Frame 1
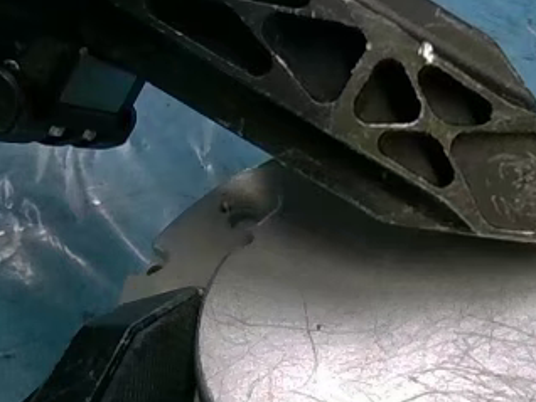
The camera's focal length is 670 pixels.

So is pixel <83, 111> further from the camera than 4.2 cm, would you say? yes
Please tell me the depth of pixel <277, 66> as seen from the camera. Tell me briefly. Depth: 8 cm.
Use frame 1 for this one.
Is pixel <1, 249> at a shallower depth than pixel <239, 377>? no
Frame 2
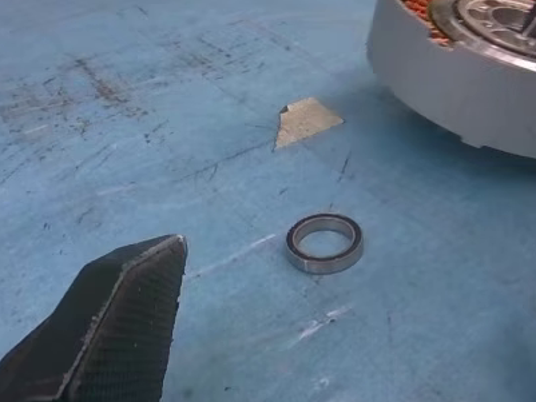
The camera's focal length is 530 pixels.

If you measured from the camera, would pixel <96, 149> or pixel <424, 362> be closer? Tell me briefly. Pixel <424, 362>.
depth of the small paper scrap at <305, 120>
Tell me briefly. About 19 cm.
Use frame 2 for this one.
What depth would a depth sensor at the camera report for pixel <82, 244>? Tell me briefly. Its depth is about 15 cm.
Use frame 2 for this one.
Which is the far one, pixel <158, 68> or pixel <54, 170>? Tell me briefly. The more distant is pixel <158, 68>.
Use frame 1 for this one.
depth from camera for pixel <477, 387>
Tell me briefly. Approximately 8 cm.
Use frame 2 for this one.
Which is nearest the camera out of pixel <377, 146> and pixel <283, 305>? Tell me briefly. pixel <283, 305>
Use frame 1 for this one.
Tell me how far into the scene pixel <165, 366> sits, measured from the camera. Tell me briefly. Maybe 8 cm.
